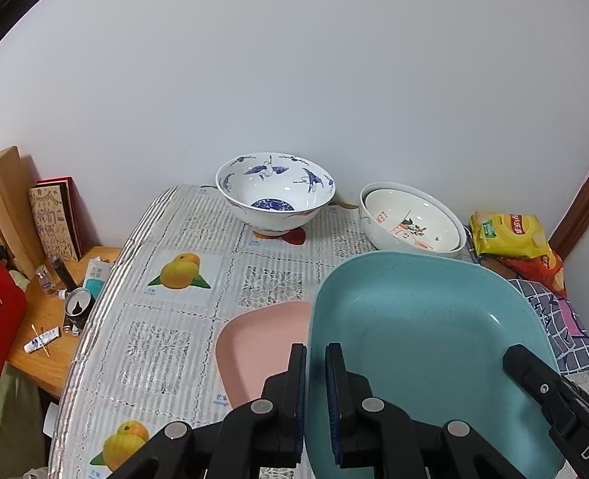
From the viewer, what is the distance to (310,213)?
38.3 cm

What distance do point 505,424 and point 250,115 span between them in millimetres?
516

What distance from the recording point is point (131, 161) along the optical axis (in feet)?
1.618

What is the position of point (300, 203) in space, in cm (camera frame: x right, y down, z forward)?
(1.0, -6.2, 47.9)

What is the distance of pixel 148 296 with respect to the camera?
321 mm

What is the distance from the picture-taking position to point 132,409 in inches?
8.39

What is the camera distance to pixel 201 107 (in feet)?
1.440

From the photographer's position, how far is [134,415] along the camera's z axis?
20.8 cm

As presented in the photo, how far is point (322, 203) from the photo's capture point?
416 mm

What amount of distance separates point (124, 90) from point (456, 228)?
66.7 cm

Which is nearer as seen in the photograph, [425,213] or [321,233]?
[321,233]

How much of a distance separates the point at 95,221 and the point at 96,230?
0.098ft

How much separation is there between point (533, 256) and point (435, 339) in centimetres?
47.6

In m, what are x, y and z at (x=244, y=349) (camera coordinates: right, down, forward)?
(-0.056, 0.117, 0.283)

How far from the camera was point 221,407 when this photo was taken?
0.234m

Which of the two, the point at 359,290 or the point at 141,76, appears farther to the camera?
the point at 141,76

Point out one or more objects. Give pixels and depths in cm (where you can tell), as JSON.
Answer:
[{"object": "wooden side shelf", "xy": [53, 321]}, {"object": "stacked lemon bowls", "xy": [411, 225], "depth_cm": 49.8}, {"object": "blue-patterned bowl", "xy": [276, 191], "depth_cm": 49.2}, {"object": "blue plate", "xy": [427, 338], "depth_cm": 13.9}, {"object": "yellow snack bag", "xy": [511, 234], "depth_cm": 43.3}]
